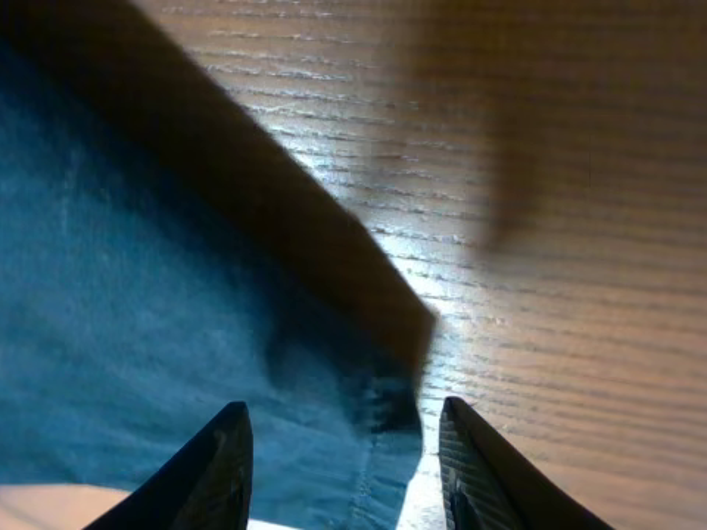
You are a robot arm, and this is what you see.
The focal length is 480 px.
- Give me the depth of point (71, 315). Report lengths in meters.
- 0.13m
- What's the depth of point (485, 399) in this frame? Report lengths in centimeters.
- 13cm
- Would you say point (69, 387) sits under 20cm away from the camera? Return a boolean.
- true
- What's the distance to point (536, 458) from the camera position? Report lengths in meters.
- 0.14m
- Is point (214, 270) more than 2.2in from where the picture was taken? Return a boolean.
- true
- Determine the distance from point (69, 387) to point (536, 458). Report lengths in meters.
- 0.14m
